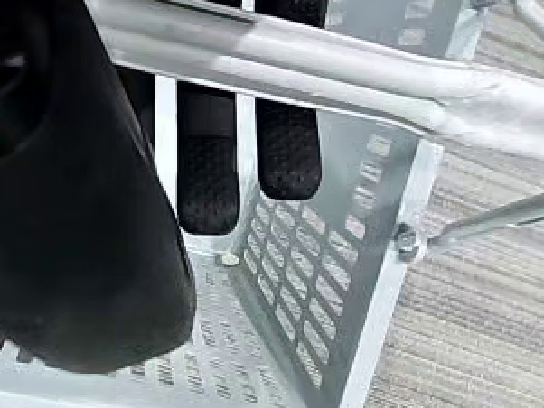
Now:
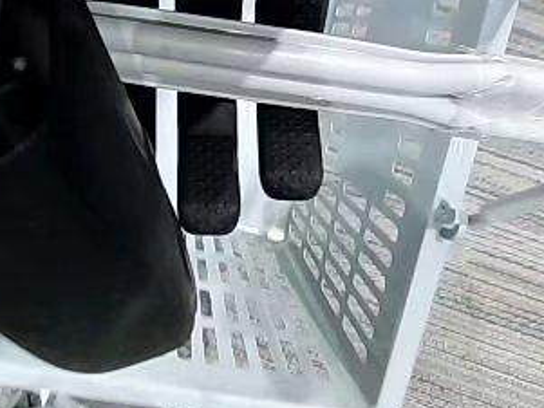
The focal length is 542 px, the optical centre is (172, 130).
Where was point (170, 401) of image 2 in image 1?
out of view
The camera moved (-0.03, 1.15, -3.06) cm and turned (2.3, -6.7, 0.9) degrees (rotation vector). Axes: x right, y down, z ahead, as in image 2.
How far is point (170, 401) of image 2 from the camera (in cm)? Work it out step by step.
In image 1: out of view, so can't triangulate
Depth ≈ 27.3 cm
